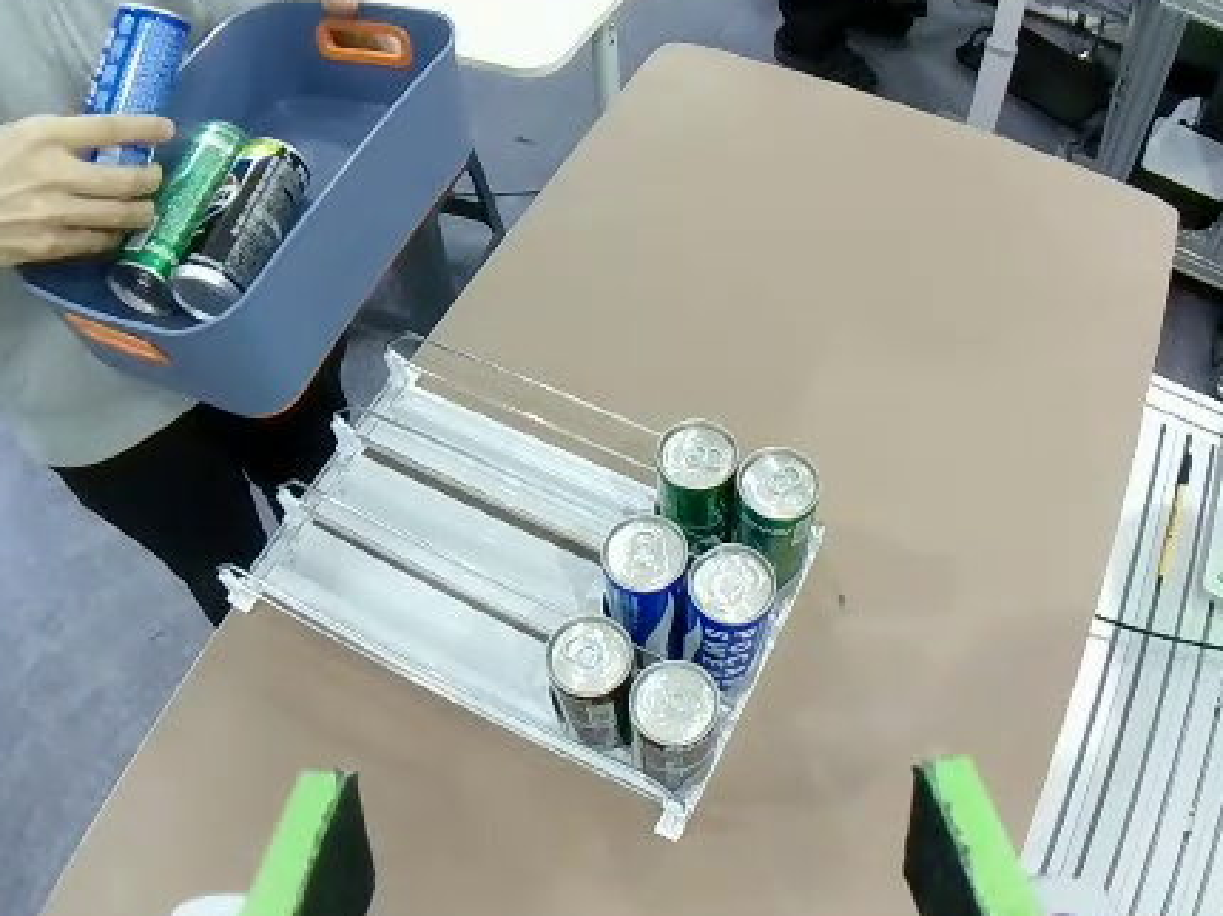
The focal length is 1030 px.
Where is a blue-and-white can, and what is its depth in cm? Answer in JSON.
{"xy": [647, 550], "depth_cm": 60.3}
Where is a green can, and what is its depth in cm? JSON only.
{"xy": [780, 485], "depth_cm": 62.4}
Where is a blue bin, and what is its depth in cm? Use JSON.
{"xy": [300, 75], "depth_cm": 70.3}
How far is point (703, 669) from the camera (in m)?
0.578
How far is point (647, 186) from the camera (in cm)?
96.4
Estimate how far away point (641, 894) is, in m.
0.629
